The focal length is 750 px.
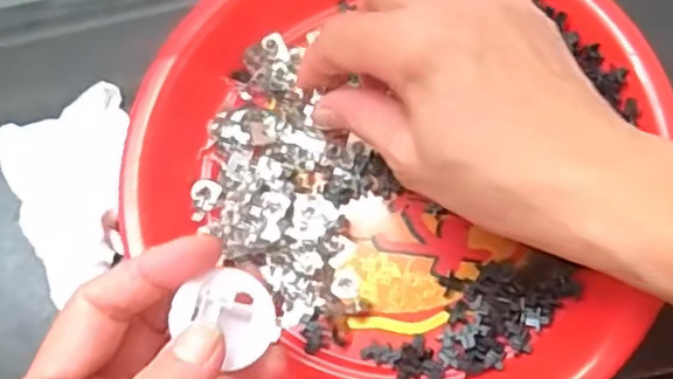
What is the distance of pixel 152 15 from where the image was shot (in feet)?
1.26

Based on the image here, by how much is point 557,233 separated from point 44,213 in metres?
0.22

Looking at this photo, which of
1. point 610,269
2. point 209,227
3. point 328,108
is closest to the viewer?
point 610,269

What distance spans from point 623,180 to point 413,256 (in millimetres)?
116

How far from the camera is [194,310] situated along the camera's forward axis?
24.9 cm

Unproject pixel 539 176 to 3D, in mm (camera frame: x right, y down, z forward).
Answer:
(63, -4, 227)

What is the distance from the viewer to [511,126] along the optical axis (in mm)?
228

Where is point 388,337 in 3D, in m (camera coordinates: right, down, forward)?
(0.022, 0.062, 0.311)

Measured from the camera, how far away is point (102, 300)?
24.6 cm

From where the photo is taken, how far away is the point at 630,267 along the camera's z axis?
0.22 meters

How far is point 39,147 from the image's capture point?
0.35m

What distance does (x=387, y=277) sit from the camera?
12.48 inches

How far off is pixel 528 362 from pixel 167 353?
14.2cm

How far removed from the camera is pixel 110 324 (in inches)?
9.78

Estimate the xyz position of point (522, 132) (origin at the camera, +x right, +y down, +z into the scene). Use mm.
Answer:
(58, -18, 227)

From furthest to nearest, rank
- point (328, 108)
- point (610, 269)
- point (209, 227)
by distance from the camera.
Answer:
point (209, 227) → point (328, 108) → point (610, 269)

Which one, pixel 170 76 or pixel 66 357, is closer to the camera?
pixel 66 357

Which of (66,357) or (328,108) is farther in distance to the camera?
(328,108)

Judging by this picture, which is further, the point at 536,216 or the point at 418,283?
the point at 418,283

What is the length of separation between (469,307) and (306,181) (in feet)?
0.29

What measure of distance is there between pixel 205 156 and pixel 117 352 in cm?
11.3

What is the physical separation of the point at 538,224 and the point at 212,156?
16.6cm

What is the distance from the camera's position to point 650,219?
21.9cm
